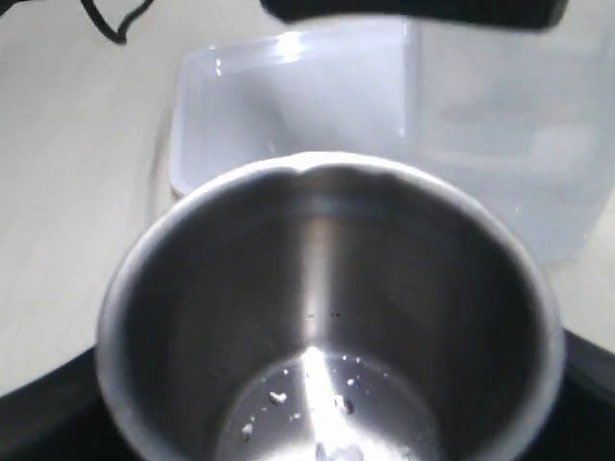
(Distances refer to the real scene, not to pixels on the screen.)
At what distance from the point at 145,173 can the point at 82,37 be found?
0.847 ft

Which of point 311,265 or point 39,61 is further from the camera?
point 39,61

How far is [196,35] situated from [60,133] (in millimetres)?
168

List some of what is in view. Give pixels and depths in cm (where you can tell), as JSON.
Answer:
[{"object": "water", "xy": [322, 426]}, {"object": "cup", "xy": [327, 307], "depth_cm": 11.8}]

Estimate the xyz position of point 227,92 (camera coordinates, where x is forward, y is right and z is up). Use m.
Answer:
(0.327, -0.054, 0.082)

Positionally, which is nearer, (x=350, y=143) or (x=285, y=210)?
(x=285, y=210)

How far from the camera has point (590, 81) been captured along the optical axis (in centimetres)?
28.2

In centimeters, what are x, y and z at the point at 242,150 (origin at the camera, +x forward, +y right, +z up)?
(26.9, -3.6, 3.5)

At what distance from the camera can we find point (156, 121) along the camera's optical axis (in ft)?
1.007

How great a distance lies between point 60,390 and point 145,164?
0.701 ft

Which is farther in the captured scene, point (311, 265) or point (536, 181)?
point (536, 181)

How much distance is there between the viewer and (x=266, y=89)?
12.81 inches

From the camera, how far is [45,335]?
0.603 ft

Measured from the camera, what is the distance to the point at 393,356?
0.378ft

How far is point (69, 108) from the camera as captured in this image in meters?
0.333

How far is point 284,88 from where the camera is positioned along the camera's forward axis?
32.4 centimetres

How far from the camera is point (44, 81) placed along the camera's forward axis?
0.374 m

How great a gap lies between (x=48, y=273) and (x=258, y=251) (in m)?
0.146
